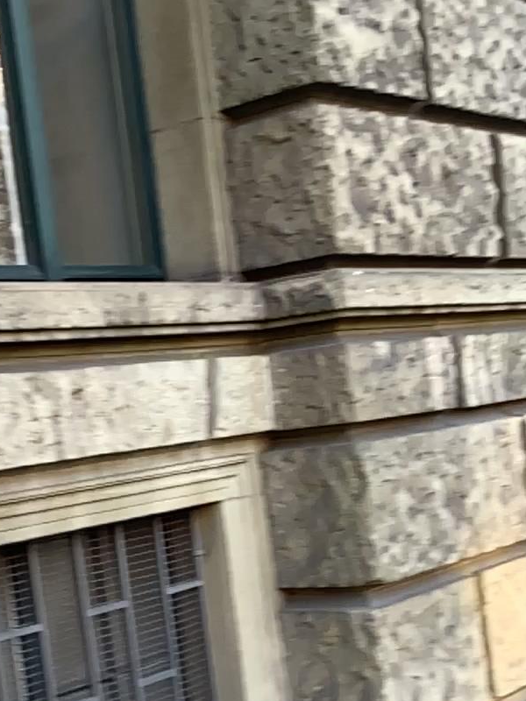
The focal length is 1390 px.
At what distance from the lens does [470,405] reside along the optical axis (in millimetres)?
4759

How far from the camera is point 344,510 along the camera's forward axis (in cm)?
430

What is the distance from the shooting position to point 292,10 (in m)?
4.37

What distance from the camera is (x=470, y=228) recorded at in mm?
4918

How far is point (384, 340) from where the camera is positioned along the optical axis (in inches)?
178

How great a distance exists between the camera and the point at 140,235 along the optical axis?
179 inches

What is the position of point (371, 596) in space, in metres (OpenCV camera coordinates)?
(0.34, 0.77, 4.34)

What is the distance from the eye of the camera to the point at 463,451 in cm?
471

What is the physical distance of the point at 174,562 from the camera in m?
4.20

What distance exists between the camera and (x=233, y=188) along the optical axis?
14.4 ft

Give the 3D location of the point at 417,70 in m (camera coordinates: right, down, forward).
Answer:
(0.51, -0.92, 4.77)

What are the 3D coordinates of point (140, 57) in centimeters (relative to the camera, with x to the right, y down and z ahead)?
(-39, -92, 451)
